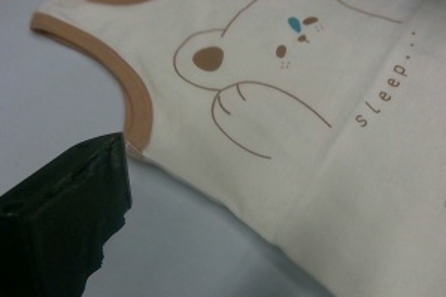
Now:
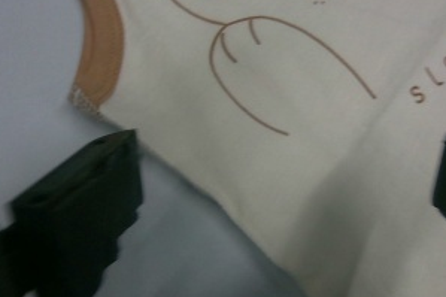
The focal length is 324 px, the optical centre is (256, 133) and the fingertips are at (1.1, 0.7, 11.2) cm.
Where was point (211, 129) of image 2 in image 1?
[217, 159]
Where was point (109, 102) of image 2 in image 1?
[148, 148]
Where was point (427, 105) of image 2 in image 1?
[369, 127]
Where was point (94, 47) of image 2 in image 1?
[133, 115]
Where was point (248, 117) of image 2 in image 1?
[242, 149]
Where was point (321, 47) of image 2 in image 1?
[289, 96]
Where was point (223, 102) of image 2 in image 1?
[223, 141]
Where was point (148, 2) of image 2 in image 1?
[166, 82]
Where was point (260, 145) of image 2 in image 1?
[251, 166]
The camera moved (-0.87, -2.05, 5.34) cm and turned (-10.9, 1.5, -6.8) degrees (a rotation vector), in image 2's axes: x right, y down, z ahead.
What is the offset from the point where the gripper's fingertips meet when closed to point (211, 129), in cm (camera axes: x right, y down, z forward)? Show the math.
Match in image 1: (217, 159)
Lens distortion: small
Corrected for the turn = (217, 159) rotated by (10.9, -1.5, 6.8) degrees = (209, 92)
Shift in y = 92 − 129 = -37 px
Pixels from centre = 92 − 133 = -41 px
Depth = (focal length × move down − pixels from centre × move ahead) ÷ shift = (324 × (-2.05) − (-41) × 5.34) ÷ (-37) = (-664.2 − (-218.94)) ÷ (-37) = -445.26 ÷ (-37) = 12.0 cm
Right of the camera = (x − centre x) × depth ÷ focal length = (211 − 256) × 12.0 ÷ 324 = -1.7 cm
Down from the camera = (y − centre y) × depth ÷ focal length = (129 − 133) × 12.0 ÷ 324 = -0.1 cm
From the fingertips = (right, down, depth) − fingertips = (-1.7, -0.1, 12.0) − (1.1, 0.7, 11.2) = (-2.8, -0.8, 0.8) cm
Is that point where the fingertips would close? maybe
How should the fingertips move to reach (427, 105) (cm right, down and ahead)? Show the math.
Match in image 1: (369, 127)
Lens distortion: small
Corrected for the turn = (369, 127) rotated by (10.9, -1.5, 6.8) degrees = (365, 78)
Shift in x = 365 − 427 = -62 px
Pixels from centre = 365 − 256 = 109 px
Depth = (focal length × move right − pixels from centre × move ahead) ÷ shift = (324 × (-0.87) − 109 × 5.34) ÷ (-62) = (-281.88 − 582.06) ÷ (-62) = -863.94 ÷ (-62) = 13.9 cm
Right of the camera = (x − centre x) × depth ÷ focal length = (427 − 256) × 13.9 ÷ 324 = 7.3 cm
Down from the camera = (y − centre y) × depth ÷ focal length = (105 − 133) × 13.9 ÷ 324 = -1.2 cm
From the fingertips = (right, down, depth) − fingertips = (7.3, -1.2, 13.9) − (1.1, 0.7, 11.2) = (6.2, -1.9, 2.7) cm
Is that point where the fingertips would close? no
